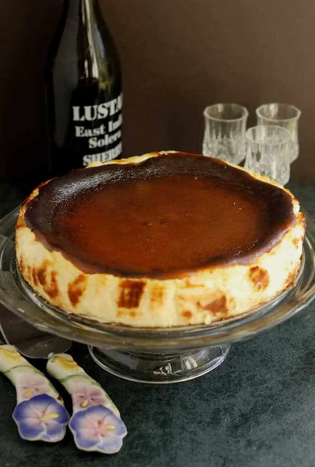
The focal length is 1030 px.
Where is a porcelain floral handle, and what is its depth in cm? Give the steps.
Pixel: (88, 407)
Endpoints: (59, 353), (114, 452)
Span in the image = sqrt((114 - 59)**2 + (452 - 353)**2) = 113 px
Actual span ~ 8.8 cm
Depth = focal length * actual span / span in the image = 1030 * 8.8 / 113 = 80.2 cm
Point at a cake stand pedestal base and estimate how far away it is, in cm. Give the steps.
Pixel: (160, 364)
Endpoints: (98, 364), (224, 358)
Span in the image = sqrt((224 - 98)**2 + (364 - 358)**2) = 126 px
Actual span ~ 10.6 cm
Depth = focal length * actual span / span in the image = 1030 * 10.6 / 126 = 86.7 cm
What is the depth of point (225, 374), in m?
0.862
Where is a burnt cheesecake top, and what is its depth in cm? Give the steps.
Pixel: (159, 216)
Endpoints: (24, 217), (293, 214)
Span in the image = sqrt((293 - 24)**2 + (217 - 214)**2) = 269 px
Actual span ~ 22.6 cm
Depth = focal length * actual span / span in the image = 1030 * 22.6 / 269 = 86.5 cm
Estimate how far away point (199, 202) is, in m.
0.885
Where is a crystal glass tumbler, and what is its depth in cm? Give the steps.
Pixel: (225, 132)
Endpoints: (224, 104), (225, 160)
Span in the image = sqrt((225 - 224)**2 + (160 - 104)**2) = 56 px
Actual span ~ 6.0 cm
Depth = focal length * actual span / span in the image = 1030 * 6.0 / 56 = 110.4 cm
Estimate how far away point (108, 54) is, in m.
1.028
